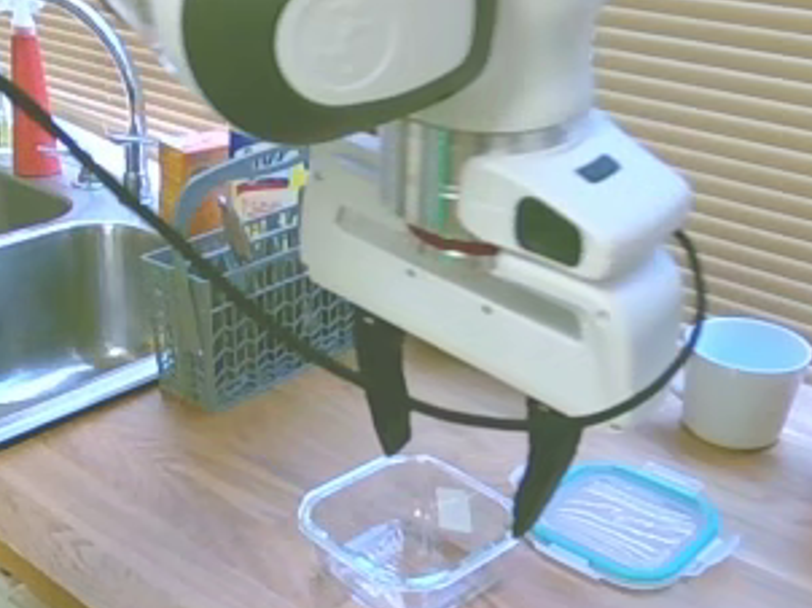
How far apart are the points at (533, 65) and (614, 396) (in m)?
0.14
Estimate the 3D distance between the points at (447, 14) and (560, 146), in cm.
9.0
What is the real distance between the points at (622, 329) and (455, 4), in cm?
14.1
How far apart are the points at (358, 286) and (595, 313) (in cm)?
14.4
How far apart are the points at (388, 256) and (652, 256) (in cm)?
12.8
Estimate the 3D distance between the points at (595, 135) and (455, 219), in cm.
6.7
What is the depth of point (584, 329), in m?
0.43
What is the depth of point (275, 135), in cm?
35.5
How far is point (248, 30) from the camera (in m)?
0.32
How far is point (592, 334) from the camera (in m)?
0.42
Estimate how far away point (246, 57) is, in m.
0.33
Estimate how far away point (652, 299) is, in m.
0.42
